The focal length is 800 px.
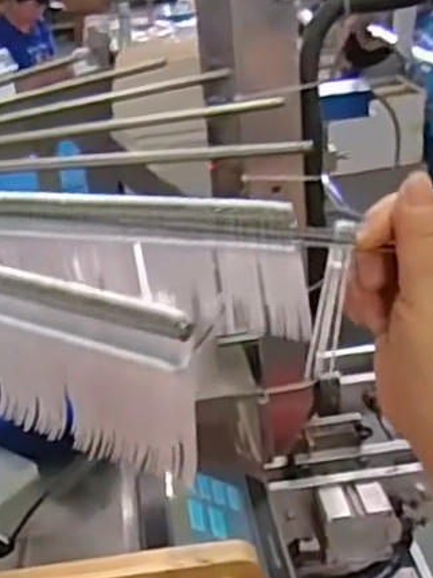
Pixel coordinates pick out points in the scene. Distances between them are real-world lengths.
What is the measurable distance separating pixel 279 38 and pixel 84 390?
42.3cm

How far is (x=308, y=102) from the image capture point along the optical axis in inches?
26.80

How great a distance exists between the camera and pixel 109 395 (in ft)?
1.055

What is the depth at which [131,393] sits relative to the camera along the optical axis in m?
0.315

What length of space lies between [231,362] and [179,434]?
0.548 metres

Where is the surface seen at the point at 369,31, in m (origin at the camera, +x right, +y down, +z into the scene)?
(0.181, -0.306, 0.976)

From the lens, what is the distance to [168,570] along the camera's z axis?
0.427 meters

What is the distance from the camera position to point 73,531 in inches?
25.01

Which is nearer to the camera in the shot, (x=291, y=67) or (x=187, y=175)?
(x=291, y=67)

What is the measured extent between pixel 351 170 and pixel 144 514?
46.1cm

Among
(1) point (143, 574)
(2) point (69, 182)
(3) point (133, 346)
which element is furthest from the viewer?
(2) point (69, 182)

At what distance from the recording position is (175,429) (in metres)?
0.313

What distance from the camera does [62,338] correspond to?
1.022 ft

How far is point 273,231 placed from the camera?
378mm

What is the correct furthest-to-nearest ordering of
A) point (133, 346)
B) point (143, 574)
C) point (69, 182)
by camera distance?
point (69, 182)
point (143, 574)
point (133, 346)

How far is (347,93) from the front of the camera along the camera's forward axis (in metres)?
0.880

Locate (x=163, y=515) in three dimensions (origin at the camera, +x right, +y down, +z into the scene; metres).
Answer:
(-0.044, 0.189, 0.665)

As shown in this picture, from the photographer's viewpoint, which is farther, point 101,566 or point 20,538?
point 20,538

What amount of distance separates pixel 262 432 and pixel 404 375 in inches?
18.84

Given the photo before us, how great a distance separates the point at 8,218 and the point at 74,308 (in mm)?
134

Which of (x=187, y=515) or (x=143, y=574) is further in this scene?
(x=187, y=515)

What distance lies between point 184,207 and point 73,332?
10.3 centimetres

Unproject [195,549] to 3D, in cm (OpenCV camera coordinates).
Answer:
(-1.1, 14.2, 43.7)
